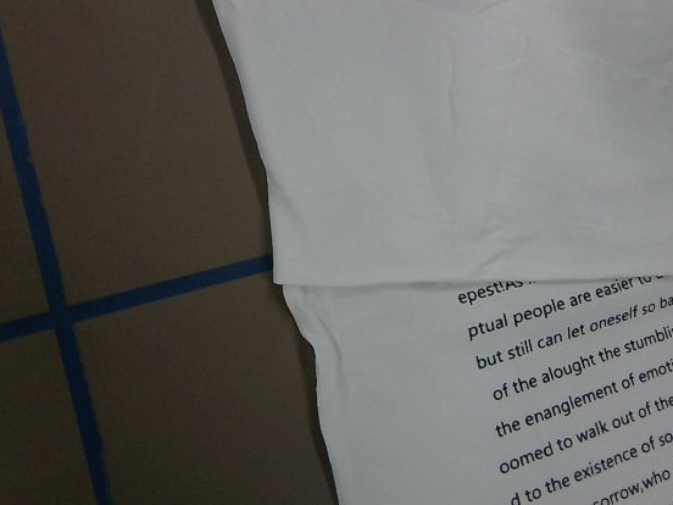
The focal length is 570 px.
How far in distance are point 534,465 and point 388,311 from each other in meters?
0.14

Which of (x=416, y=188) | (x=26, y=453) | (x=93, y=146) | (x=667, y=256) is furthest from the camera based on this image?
(x=667, y=256)

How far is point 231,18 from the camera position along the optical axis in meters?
0.36

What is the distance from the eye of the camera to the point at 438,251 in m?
0.36

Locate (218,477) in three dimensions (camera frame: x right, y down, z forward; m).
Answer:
(-0.067, 0.128, 0.327)

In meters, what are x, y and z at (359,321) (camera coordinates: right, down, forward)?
(0.014, 0.042, 0.348)

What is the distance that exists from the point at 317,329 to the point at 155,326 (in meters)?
0.09

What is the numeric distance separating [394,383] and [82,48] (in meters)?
0.28

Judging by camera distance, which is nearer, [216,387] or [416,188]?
[216,387]

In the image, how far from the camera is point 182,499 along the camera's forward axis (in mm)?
321

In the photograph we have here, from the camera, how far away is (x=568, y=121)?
0.41 meters

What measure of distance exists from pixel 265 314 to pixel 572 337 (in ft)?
0.68

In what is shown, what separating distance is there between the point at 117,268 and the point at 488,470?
0.26m

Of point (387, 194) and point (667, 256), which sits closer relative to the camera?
point (387, 194)

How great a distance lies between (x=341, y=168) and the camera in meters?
0.36

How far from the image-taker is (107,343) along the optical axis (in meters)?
0.32

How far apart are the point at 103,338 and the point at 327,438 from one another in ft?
0.46

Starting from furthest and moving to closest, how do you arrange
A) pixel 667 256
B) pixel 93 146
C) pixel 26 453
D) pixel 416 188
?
pixel 667 256, pixel 416 188, pixel 93 146, pixel 26 453

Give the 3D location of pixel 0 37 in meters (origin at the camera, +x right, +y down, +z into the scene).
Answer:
(-0.196, -0.126, 0.336)

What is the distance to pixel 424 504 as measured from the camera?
0.34 metres

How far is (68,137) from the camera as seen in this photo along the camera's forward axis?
33.5cm

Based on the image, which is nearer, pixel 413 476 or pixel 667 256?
pixel 413 476

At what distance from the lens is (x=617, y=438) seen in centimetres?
37.9
